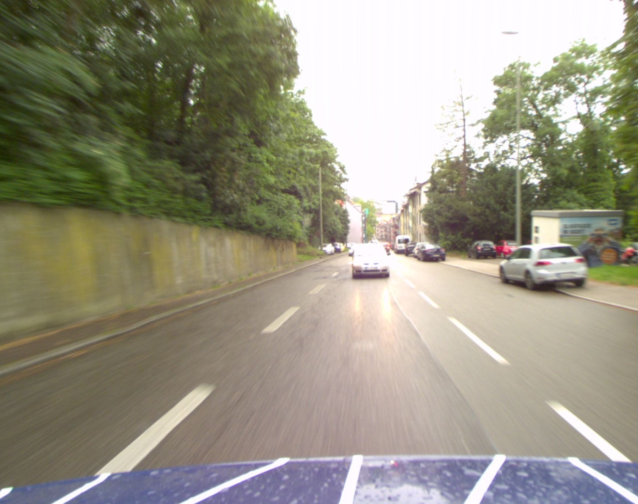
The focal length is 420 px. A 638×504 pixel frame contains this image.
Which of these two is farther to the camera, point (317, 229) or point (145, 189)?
point (317, 229)

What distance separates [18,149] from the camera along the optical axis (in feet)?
28.2

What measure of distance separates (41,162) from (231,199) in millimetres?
8299

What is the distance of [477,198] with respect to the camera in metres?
37.0

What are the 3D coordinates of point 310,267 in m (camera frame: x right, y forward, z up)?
(-0.43, 31.20, -1.11)

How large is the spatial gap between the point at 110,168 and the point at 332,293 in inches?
297

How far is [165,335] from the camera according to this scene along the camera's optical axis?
875cm

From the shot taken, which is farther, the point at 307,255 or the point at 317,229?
the point at 317,229

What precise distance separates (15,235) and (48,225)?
798 mm

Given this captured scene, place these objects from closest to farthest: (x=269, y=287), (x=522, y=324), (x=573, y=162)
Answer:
1. (x=522, y=324)
2. (x=269, y=287)
3. (x=573, y=162)

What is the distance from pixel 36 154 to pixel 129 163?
1.99 m

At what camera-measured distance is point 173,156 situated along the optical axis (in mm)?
13639

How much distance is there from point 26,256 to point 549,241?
20564 millimetres

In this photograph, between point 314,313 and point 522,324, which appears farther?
point 314,313

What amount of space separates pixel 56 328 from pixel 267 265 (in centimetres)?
1588

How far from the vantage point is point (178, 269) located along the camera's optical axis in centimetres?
1376

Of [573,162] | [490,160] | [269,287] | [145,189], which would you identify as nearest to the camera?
[145,189]

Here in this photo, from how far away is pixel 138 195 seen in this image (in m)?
11.4

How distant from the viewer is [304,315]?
10.2 meters

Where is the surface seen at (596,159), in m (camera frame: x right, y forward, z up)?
(26.21, 37.04, 8.66)

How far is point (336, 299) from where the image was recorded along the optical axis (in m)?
12.7

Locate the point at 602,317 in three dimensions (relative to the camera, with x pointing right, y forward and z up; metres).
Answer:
(6.43, 8.96, -1.48)

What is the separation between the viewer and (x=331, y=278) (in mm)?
20283
